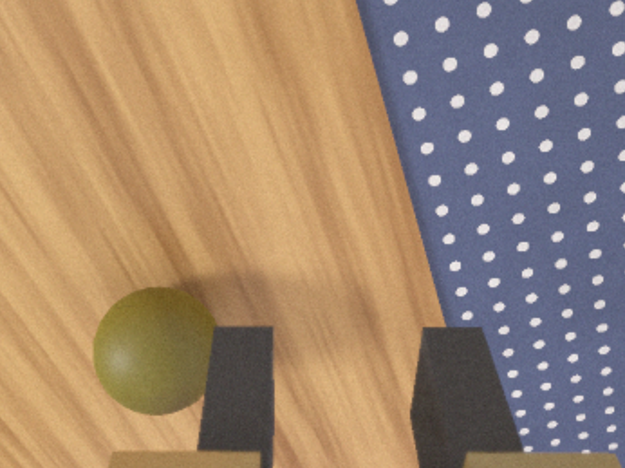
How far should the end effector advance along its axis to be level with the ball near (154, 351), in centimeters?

6.2 cm forward.

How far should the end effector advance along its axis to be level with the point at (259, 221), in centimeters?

10.2 cm forward.

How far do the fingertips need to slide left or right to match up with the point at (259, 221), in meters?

0.021 m to the left or so.

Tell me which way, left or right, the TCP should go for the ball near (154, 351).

left

